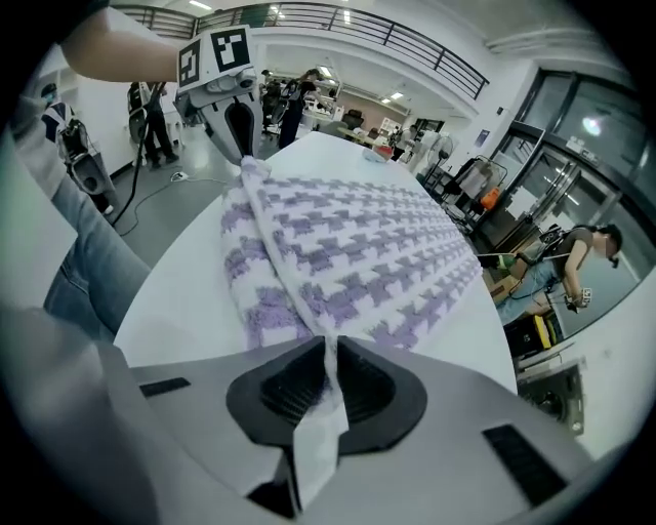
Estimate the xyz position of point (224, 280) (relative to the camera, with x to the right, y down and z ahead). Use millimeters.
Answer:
(-99, 18, 136)

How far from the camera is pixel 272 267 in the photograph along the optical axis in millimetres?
145

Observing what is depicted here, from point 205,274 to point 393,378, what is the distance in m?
0.174

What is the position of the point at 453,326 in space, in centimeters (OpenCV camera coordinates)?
(17.8, 9.0, 17.6)

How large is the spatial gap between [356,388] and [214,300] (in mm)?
134

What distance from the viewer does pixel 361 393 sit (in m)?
0.074

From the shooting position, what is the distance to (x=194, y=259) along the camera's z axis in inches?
5.42

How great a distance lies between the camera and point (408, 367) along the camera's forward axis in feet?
0.203

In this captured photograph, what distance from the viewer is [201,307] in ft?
0.378

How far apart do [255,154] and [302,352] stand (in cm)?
29.3

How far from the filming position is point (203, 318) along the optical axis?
110 mm

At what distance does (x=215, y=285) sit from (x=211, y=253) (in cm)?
4.1

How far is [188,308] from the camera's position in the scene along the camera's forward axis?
11.0 centimetres

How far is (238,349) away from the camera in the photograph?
107 millimetres

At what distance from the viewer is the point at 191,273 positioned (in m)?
0.129

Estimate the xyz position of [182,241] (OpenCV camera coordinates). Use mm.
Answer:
(-170, -25, 145)

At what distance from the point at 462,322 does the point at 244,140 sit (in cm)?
44.7
